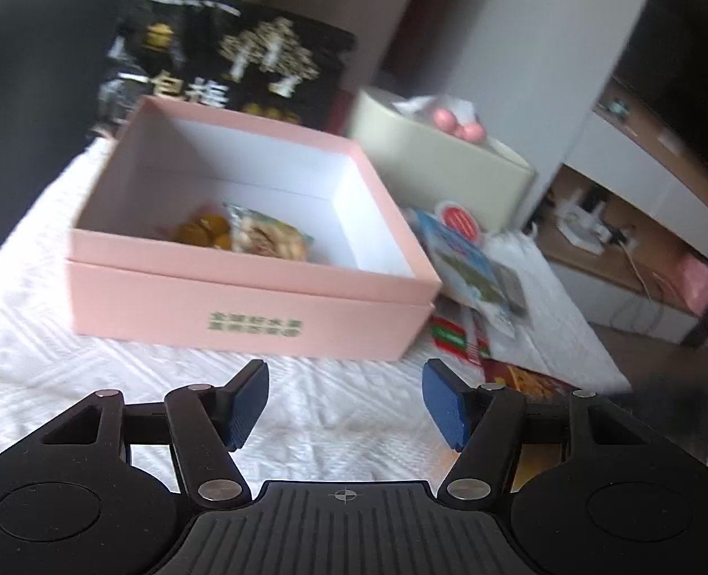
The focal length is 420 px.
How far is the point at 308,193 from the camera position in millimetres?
387

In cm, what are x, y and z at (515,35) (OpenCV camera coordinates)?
(41.6, -63.4, 87.4)

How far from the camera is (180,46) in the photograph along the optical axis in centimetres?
32.5

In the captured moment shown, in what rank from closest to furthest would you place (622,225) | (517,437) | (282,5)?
(517,437), (282,5), (622,225)

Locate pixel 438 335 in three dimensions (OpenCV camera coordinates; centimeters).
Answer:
(5.9, 3.4, 28.9)

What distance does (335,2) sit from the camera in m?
0.69

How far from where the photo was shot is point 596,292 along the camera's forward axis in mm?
1525

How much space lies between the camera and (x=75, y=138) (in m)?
0.49

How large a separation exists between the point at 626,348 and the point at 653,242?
23.96 inches

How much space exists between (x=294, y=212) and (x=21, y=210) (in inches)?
22.38

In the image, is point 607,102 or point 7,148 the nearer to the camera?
point 7,148

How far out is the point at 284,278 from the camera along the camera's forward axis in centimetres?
20.0

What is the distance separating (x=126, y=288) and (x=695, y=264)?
2539 millimetres

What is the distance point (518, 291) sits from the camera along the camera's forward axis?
0.41 metres

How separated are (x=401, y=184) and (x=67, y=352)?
1.173 feet

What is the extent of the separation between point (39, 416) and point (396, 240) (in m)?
0.23

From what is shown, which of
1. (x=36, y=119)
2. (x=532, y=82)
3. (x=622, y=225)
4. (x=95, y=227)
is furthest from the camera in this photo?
(x=622, y=225)

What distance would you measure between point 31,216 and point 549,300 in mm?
496

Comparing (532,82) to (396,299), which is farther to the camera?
(532,82)

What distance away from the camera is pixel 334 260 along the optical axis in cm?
32.8

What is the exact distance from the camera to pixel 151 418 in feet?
0.28

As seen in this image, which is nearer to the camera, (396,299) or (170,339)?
(170,339)

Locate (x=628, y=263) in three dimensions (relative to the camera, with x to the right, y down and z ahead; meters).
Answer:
(1.321, -0.098, 1.713)
